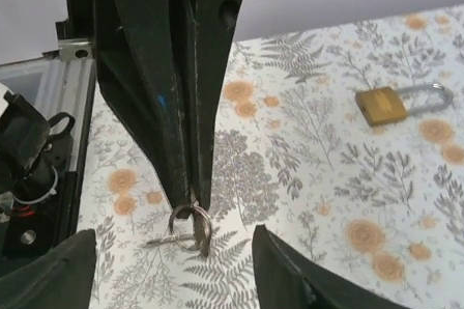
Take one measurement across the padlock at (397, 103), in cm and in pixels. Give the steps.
Actual size ≈ 12.5 cm
Endpoints: (361, 110), (451, 93)
Size in the image = √((451 - 361)² + (110 - 93)²) = 92 px
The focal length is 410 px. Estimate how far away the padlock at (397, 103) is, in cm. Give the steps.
Distance = focal length × actual size / size in the image = 410 × 12.5 / 92 = 55.7 cm
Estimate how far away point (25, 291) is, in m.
0.088
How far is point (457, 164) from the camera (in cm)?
47.2
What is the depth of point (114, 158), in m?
0.572
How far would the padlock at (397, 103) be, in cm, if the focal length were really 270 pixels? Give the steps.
Distance = focal length × actual size / size in the image = 270 × 12.5 / 92 = 36.7 cm
